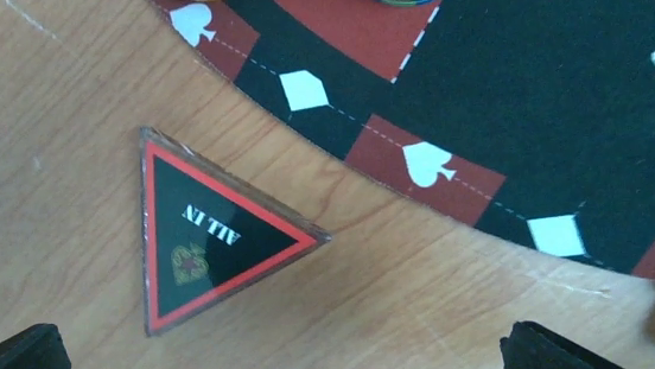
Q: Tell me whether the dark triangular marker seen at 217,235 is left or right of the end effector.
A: Should be left.
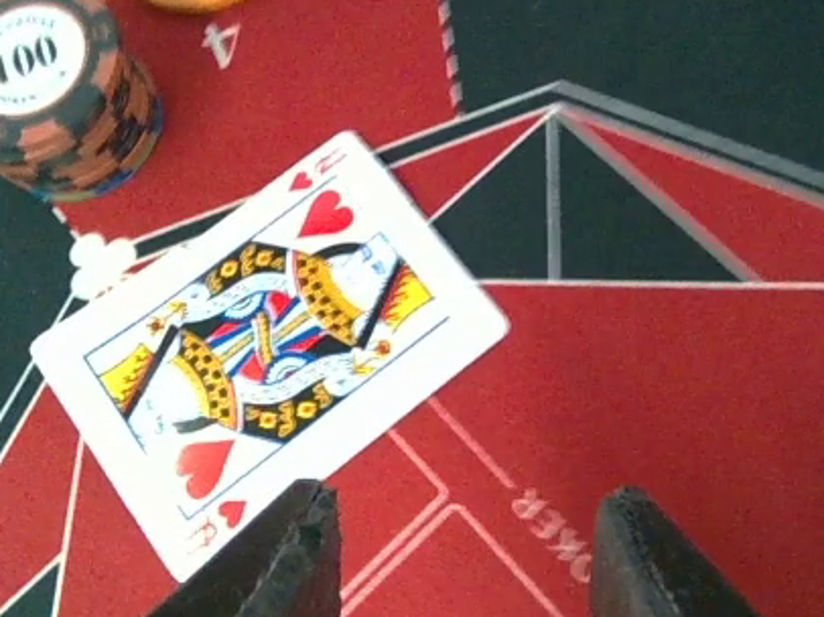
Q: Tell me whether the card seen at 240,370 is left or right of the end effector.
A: Should be left.
